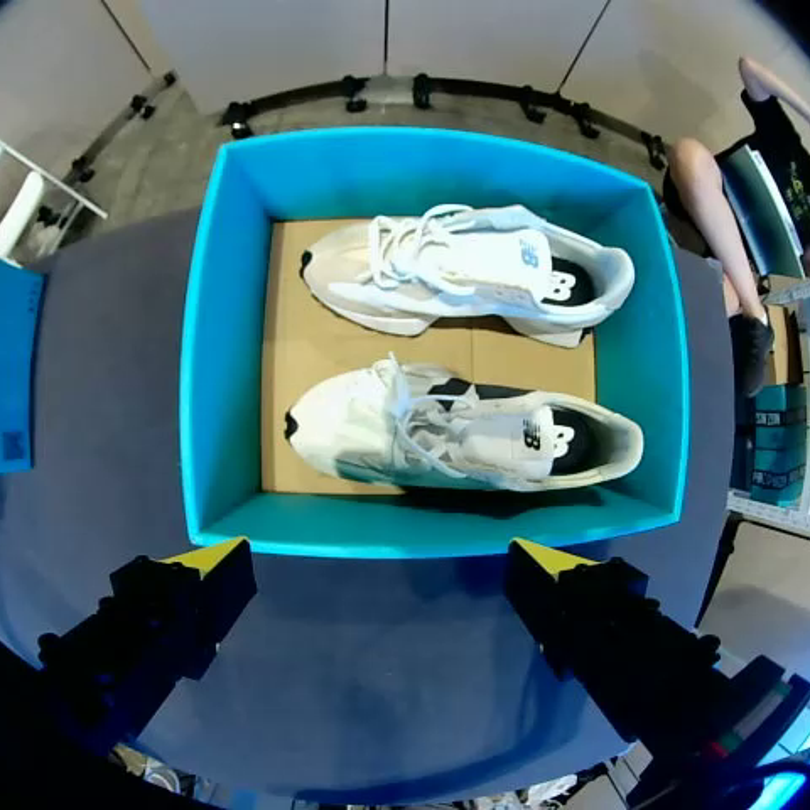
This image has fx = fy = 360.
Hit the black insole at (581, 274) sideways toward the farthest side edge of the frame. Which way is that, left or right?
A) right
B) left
B)
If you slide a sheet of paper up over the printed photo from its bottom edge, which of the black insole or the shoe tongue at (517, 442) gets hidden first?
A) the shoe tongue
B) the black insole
A)
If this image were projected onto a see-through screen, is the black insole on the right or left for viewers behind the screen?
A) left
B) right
A)
